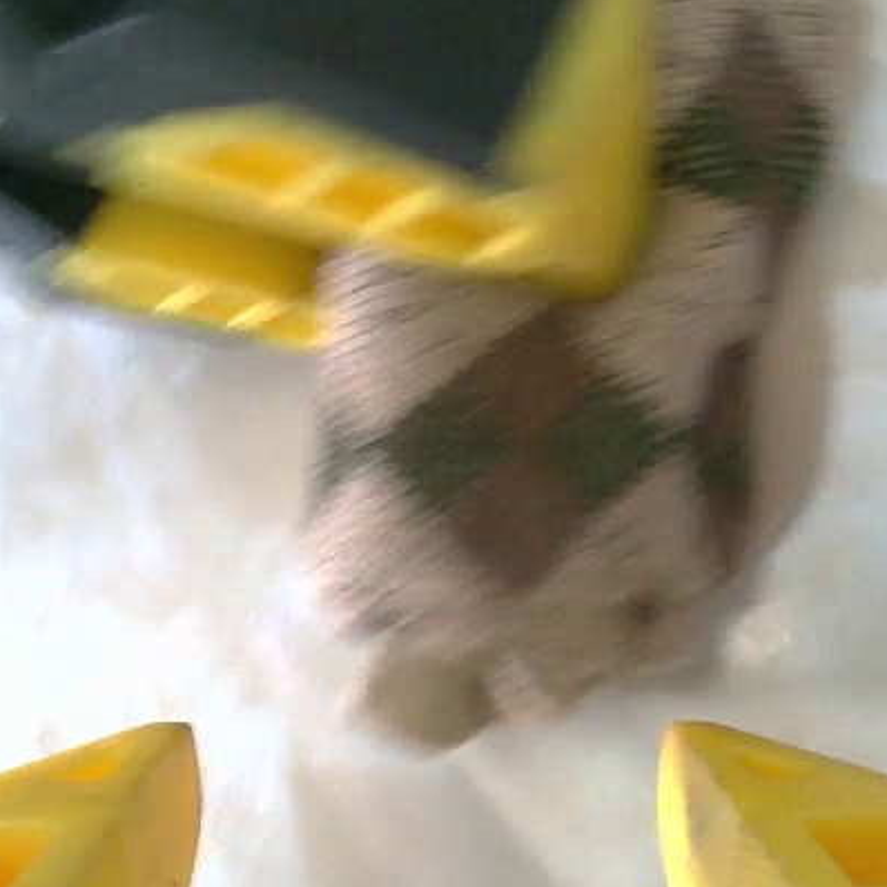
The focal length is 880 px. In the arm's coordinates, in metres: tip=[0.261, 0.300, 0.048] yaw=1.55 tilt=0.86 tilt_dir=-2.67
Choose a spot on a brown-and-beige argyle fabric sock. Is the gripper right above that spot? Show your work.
Brown-and-beige argyle fabric sock: at (529, 518)
Spot straight below the gripper: (563, 747)
Offset right in the image ≈ 0.008 m (as if seen from straight overhead; perspective puts the point's pixel left of the landing spot)
Offset up in the image ≈ 0.027 m
Image right, in the arm's axes = (cos(yaw), sin(yaw)) = (cos(1.55), sin(1.55)) = (0.021, 1.000)
Image up, in the arm's axes = (-sin(yaw), cos(yaw)) = (-1.000, 0.021)
Move = offset right × image right + offset up × image up = 0.008 × (0.021, 1.000) + 0.027 × (-1.000, 0.021) = (-0.027, 0.009) m
New position = tip + move = (0.261, 0.300) + (-0.027, 0.009) = (0.234, 0.309) m
Distance to move = √((-0.027)² + 0.009²) = 0.028 m
Lined up (within 0.02 m)? 0.028 ≥ 0.02, so no
